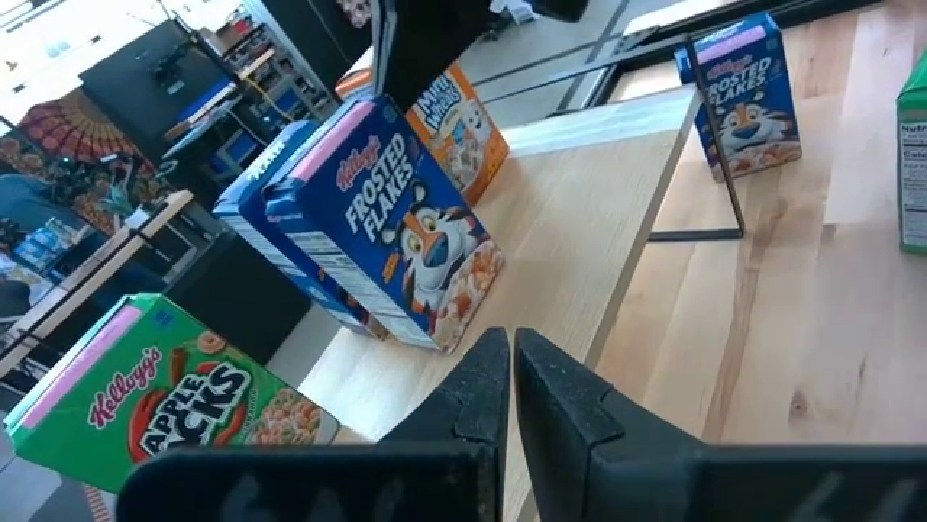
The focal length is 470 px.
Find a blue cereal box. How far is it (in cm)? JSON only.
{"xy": [371, 210], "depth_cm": 21.8}
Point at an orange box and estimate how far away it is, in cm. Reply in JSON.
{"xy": [449, 118], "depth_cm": 33.7}
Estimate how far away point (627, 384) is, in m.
0.353
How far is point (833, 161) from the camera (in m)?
0.387
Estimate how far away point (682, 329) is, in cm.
35.9
